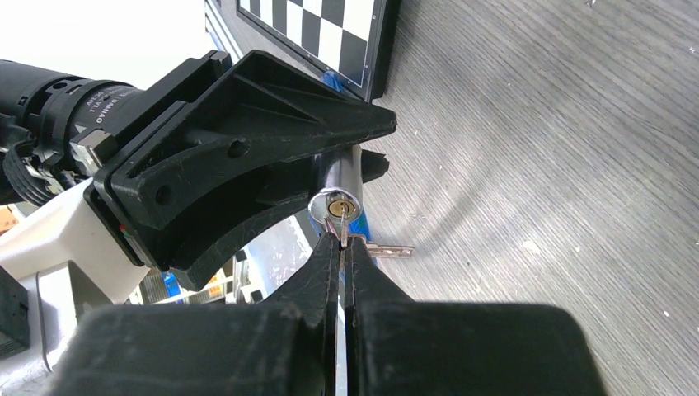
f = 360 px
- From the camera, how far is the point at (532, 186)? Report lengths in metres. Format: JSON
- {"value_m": 0.207}
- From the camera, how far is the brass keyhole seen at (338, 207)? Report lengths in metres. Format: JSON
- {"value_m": 0.158}
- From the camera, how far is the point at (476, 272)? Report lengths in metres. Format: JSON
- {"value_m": 0.261}
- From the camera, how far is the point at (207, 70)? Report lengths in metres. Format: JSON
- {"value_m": 0.170}
